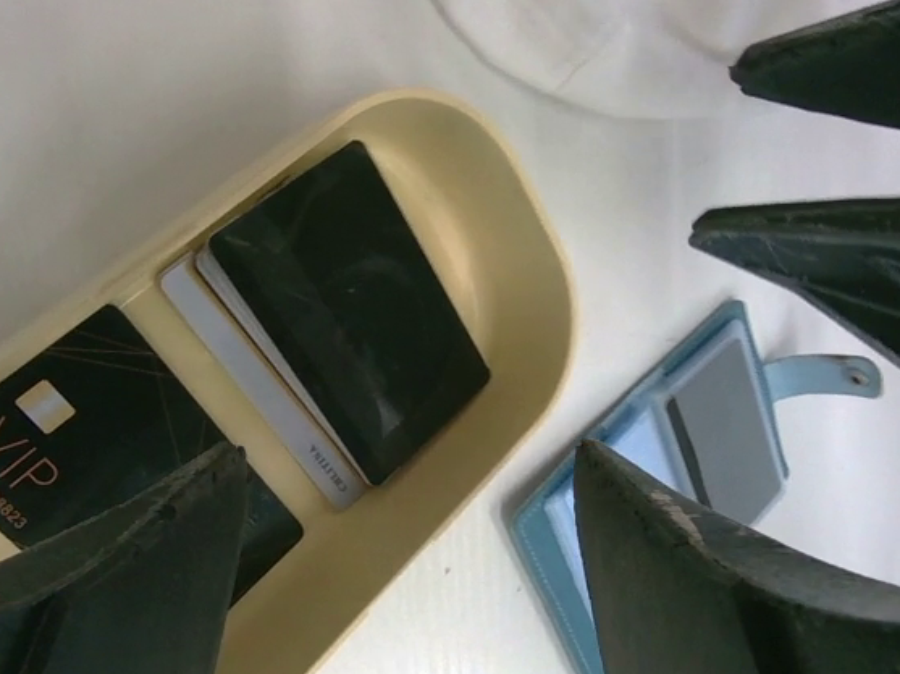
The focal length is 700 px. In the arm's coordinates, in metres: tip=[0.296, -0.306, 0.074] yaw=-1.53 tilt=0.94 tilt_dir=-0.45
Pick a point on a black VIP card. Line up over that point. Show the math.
Black VIP card: at (84, 450)
Spot straight below the gripper: (300, 422)
Offset right in the image ≈ -0.056 m
Offset up in the image ≈ -0.002 m
Image right, in the arm's axes = (cos(yaw), sin(yaw)) = (cos(-1.53), sin(-1.53)) = (0.041, -0.999)
Image up, in the arm's axes = (-sin(yaw), cos(yaw)) = (0.999, 0.041)
Move = offset right × image right + offset up × image up = -0.056 × (0.041, -0.999) + (-0.002) × (0.999, 0.041) = (-0.004, 0.056) m
Goal = tip + move = (0.296, -0.306) + (-0.004, 0.056) = (0.292, -0.250) m
Length of the move = √((-0.004)² + 0.056²) = 0.056 m
Already lined up (within 0.02 m)? 0.056 ≥ 0.02, so no
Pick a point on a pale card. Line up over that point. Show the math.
Pale card: at (254, 385)
Spot straight below the gripper: (300, 422)
Offset right in the image ≈ -0.013 m
Offset up in the image ≈ 0.012 m
Image right, in the arm's axes = (cos(yaw), sin(yaw)) = (cos(-1.53), sin(-1.53)) = (0.041, -0.999)
Image up, in the arm's axes = (-sin(yaw), cos(yaw)) = (0.999, 0.041)
Move = offset right × image right + offset up × image up = -0.013 × (0.041, -0.999) + 0.012 × (0.999, 0.041) = (0.011, 0.013) m
Goal = tip + move = (0.296, -0.306) + (0.011, 0.013) = (0.307, -0.293) m
Length of the move = √(0.011² + 0.013²) = 0.017 m
Already lined up (within 0.02 m)? 0.017 < 0.02, so yes
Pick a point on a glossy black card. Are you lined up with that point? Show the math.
Glossy black card: at (351, 304)
Spot straight below the gripper: (300, 422)
Offset right in the image ≈ 0.013 m
Offset up in the image ≈ 0.032 m
Image right, in the arm's axes = (cos(yaw), sin(yaw)) = (cos(-1.53), sin(-1.53)) = (0.041, -0.999)
Image up, in the arm's axes = (-sin(yaw), cos(yaw)) = (0.999, 0.041)
Move = offset right × image right + offset up × image up = 0.013 × (0.041, -0.999) + 0.032 × (0.999, 0.041) = (0.033, -0.012) m
Goal = tip + move = (0.296, -0.306) + (0.033, -0.012) = (0.329, -0.318) m
Length of the move = √(0.033² + (-0.012)²) = 0.035 m
Lined up (within 0.02 m)? 0.035 ≥ 0.02, so no
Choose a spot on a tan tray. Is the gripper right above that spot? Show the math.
Tan tray: at (529, 256)
Spot straight below the gripper: (300, 422)
Offset right in the image ≈ 0.063 m
Offset up in the image ≈ 0.046 m
Image right, in the arm's axes = (cos(yaw), sin(yaw)) = (cos(-1.53), sin(-1.53)) = (0.041, -0.999)
Image up, in the arm's axes = (-sin(yaw), cos(yaw)) = (0.999, 0.041)
Move = offset right × image right + offset up × image up = 0.063 × (0.041, -0.999) + 0.046 × (0.999, 0.041) = (0.049, -0.061) m
Goal = tip + move = (0.296, -0.306) + (0.049, -0.061) = (0.345, -0.367) m
Length of the move = √(0.049² + (-0.061)²) = 0.078 m
Lined up (within 0.02 m)? 0.078 ≥ 0.02, so no
